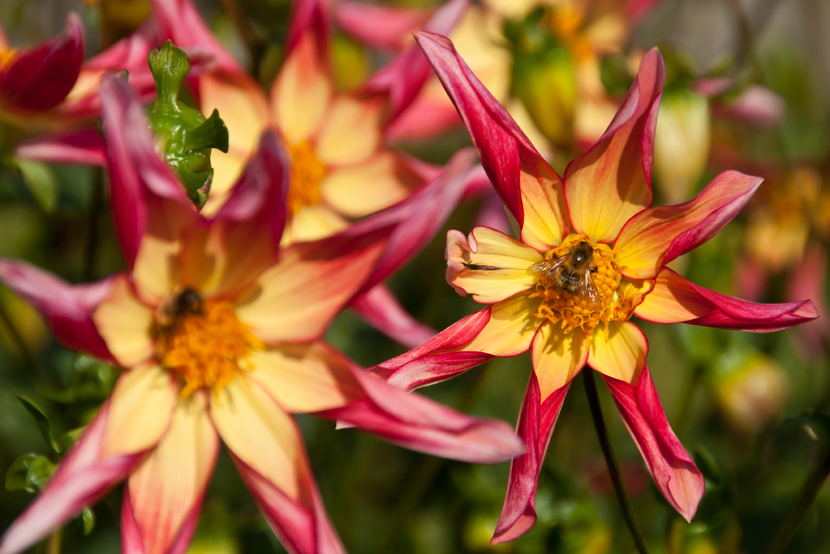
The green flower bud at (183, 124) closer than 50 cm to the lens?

Yes

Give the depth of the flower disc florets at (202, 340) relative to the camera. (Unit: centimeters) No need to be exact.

25

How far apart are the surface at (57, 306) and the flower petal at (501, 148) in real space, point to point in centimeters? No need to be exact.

9

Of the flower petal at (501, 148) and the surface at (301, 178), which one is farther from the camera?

surface at (301, 178)

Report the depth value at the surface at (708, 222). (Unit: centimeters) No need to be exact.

23

